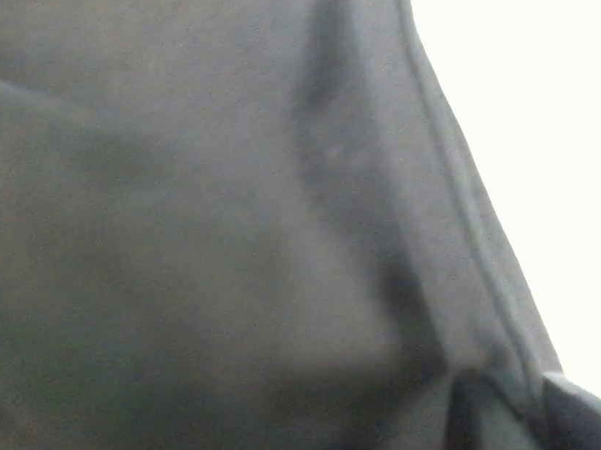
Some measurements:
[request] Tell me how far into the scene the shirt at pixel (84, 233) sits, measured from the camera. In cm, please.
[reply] about 16.4 cm
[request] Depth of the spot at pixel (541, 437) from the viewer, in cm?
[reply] about 10.0 cm
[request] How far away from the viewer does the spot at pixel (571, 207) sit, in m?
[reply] about 0.206 m
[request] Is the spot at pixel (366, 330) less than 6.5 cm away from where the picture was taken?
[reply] no
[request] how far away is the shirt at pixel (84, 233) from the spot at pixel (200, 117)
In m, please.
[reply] about 0.045 m
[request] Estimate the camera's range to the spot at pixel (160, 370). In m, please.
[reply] about 0.156 m
